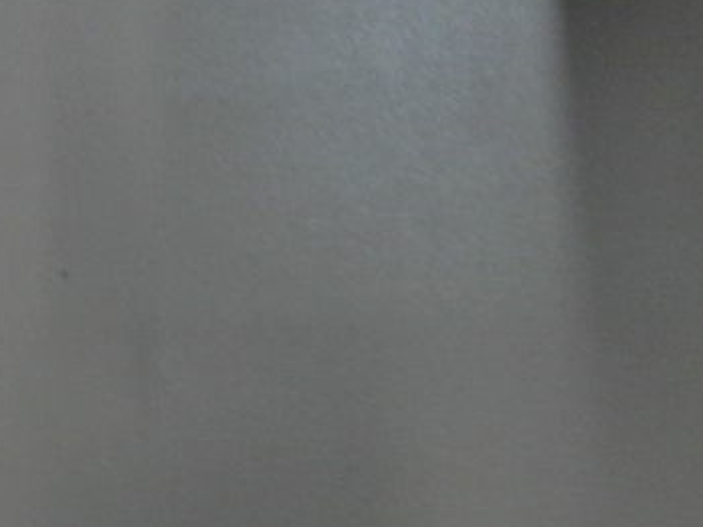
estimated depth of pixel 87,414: 31.0cm
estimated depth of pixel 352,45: 33.6cm
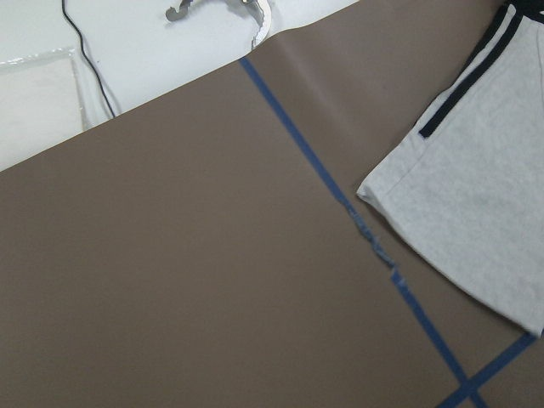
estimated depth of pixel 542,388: 35.0cm
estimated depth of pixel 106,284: 36.0cm
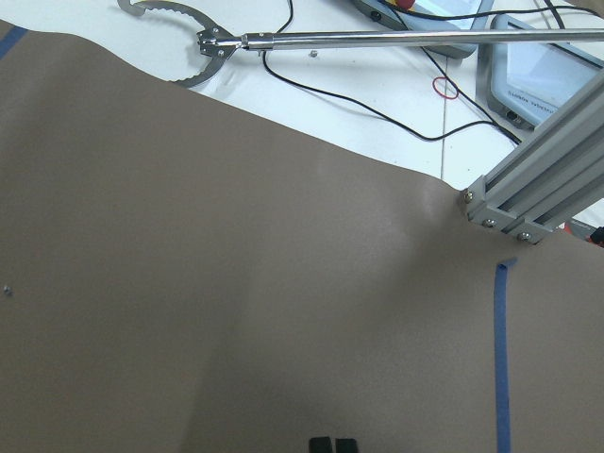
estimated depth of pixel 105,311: 24.5cm
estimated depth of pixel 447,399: 27.9cm
